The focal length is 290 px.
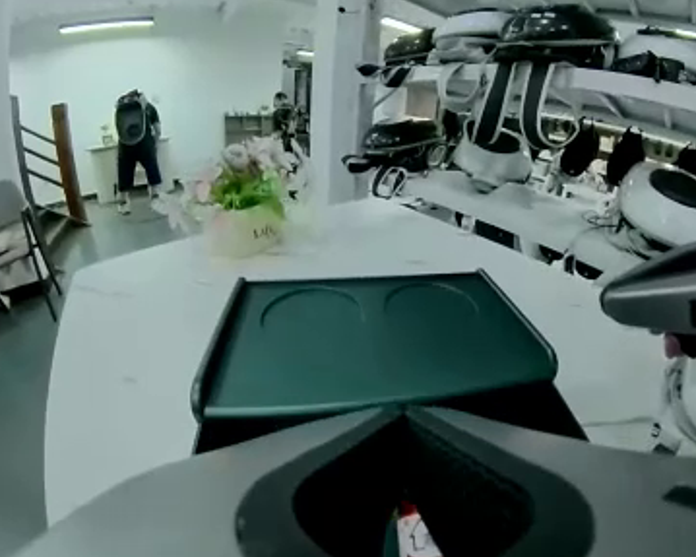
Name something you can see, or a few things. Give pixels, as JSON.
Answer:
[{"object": "bottle", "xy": [425, 554]}]

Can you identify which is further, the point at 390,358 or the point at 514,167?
the point at 514,167

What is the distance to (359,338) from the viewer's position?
0.729 feet

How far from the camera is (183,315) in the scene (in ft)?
1.16

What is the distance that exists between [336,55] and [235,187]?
41.63 inches

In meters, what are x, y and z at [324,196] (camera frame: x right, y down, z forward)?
(-0.124, -0.409, 1.455)

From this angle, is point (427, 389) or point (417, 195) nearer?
point (427, 389)

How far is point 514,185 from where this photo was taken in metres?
0.83

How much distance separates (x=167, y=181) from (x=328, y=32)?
369.3 centimetres

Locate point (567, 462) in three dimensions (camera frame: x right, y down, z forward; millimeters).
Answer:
(58, 53, 61)

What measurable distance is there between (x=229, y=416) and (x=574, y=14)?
3.376ft

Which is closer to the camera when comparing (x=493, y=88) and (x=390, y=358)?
(x=390, y=358)

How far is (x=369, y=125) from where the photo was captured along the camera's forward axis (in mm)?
1290

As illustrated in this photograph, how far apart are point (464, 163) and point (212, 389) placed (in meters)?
1.06

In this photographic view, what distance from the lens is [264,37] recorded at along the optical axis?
363.1cm

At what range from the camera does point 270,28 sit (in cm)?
358.9

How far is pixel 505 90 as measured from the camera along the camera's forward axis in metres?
0.61

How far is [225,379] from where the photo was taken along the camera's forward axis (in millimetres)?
189
